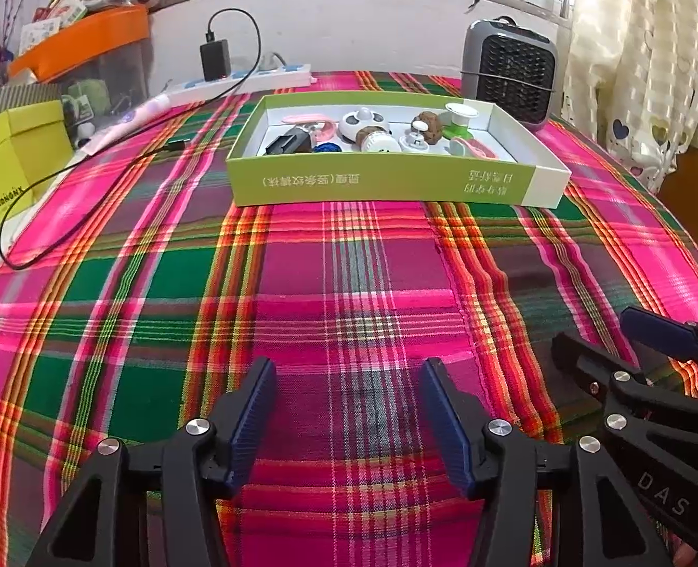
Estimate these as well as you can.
Operator: Depth to pixel (221, 55), please. (in cm) Digits only.
Robot: 36.6
Operator: What distance separates pixel (541, 132) from the camera, in cm? Digits only.
Robot: 33.3
Operator: Pixel (261, 23) and pixel (141, 148): which of them is farther from the lens?
Robot: pixel (261, 23)
Operator: Work out how far pixel (243, 153) is from the camera's viewpoint. (in cm) Digits only.
Robot: 20.5
Operator: Which one is deeper in the image, pixel (378, 57) or pixel (125, 402)?
Robot: pixel (378, 57)
